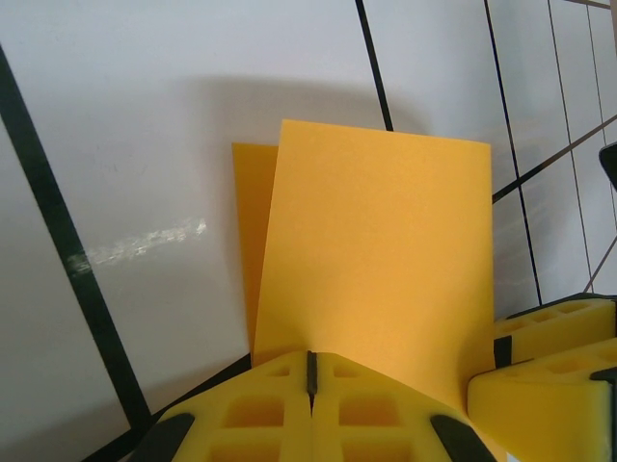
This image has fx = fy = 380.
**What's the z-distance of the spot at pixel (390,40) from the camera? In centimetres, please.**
About 13.0cm.

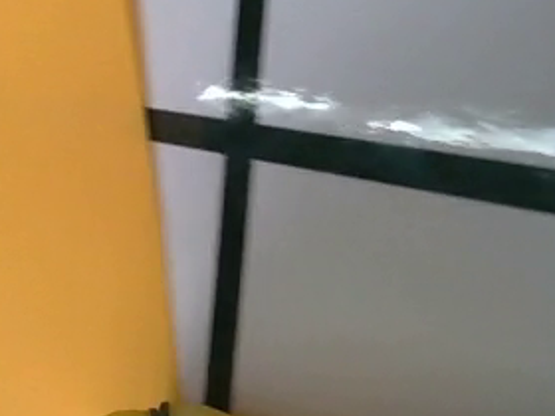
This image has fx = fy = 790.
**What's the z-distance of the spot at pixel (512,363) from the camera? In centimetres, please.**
About 7.6cm.

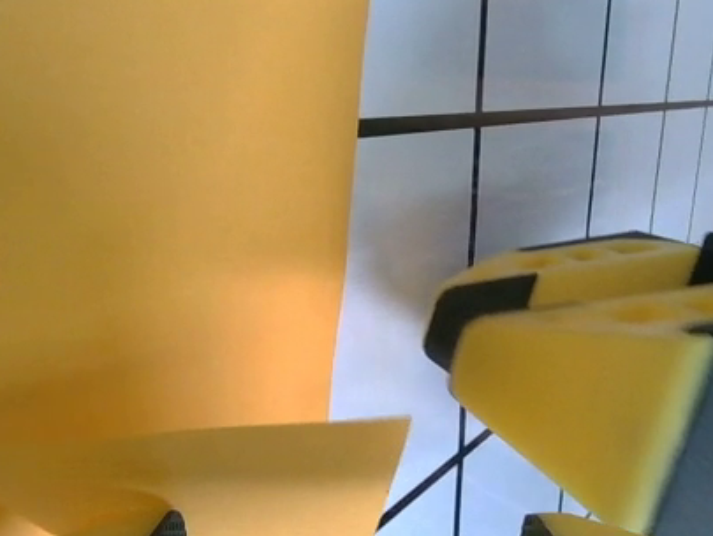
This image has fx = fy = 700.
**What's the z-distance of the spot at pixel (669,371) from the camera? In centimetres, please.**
About 10.2cm.

